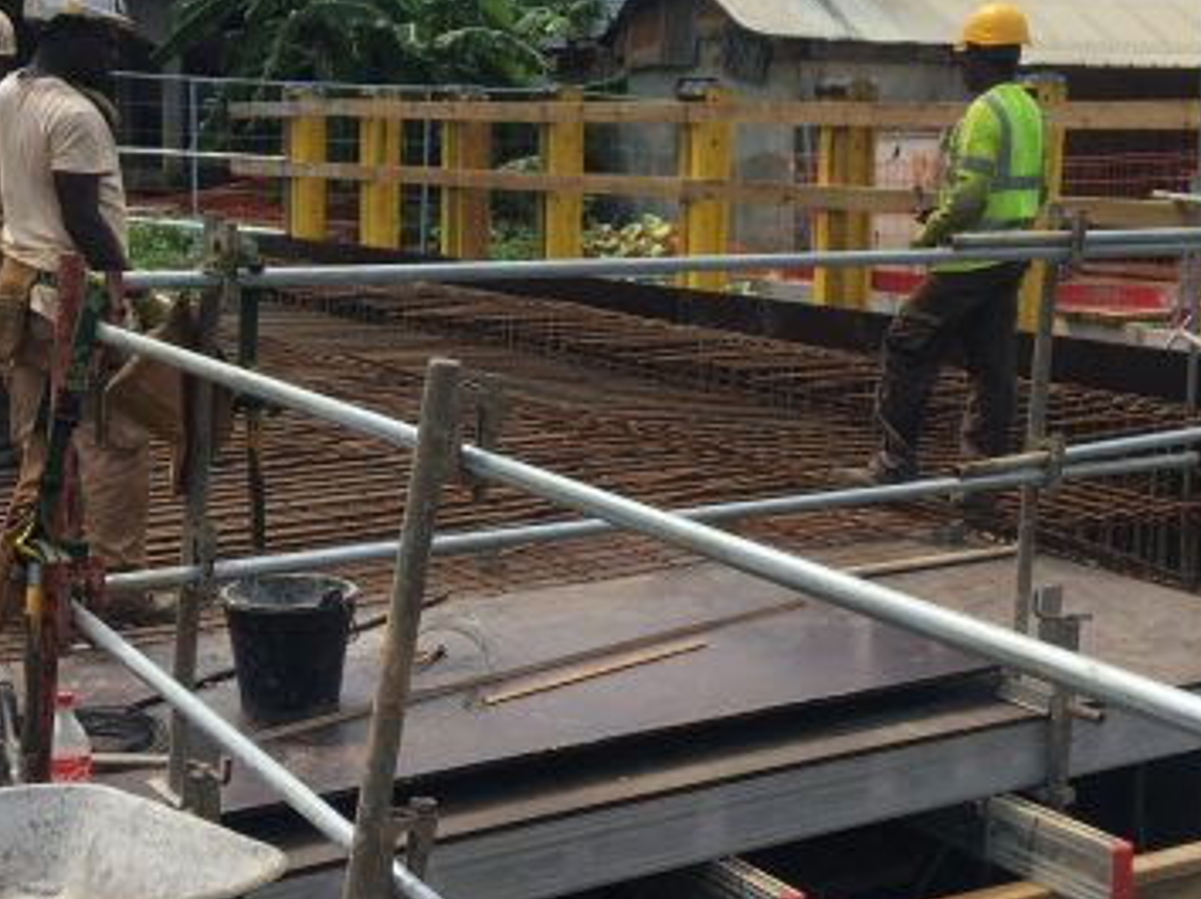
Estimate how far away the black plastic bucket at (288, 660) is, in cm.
444.1
